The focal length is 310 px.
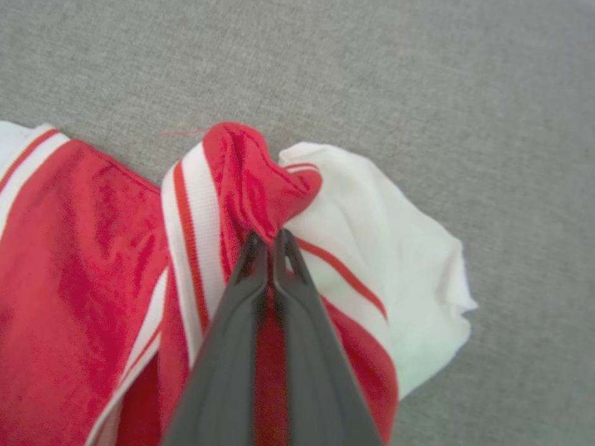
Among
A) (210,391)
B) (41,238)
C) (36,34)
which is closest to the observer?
(210,391)

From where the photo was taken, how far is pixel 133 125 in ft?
0.40

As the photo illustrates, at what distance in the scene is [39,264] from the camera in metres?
0.10

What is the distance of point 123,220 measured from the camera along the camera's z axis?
110mm

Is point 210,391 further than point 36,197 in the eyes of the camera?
No

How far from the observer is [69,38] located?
126 mm

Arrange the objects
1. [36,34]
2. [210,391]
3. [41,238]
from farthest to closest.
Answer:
[36,34], [41,238], [210,391]

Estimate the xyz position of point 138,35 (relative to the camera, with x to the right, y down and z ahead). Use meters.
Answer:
(-0.073, -0.086, 0.131)

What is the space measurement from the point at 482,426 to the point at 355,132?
129 mm

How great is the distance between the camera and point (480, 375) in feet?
0.41

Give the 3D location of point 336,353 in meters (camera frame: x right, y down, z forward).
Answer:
(0.008, 0.026, 0.061)

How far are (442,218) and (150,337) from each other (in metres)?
0.12

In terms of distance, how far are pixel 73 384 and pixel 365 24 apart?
0.20 metres

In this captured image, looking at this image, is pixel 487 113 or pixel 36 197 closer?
pixel 36 197

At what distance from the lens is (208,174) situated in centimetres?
10.3

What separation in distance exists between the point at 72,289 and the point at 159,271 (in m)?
0.03

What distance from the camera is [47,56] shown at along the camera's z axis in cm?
12.3

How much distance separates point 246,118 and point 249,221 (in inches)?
2.20

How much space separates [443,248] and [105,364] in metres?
0.13

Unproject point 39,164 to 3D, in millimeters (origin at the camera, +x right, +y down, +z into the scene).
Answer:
(-96, -22, 103)

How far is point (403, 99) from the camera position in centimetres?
14.4

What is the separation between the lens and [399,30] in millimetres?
154

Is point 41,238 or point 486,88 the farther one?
point 486,88
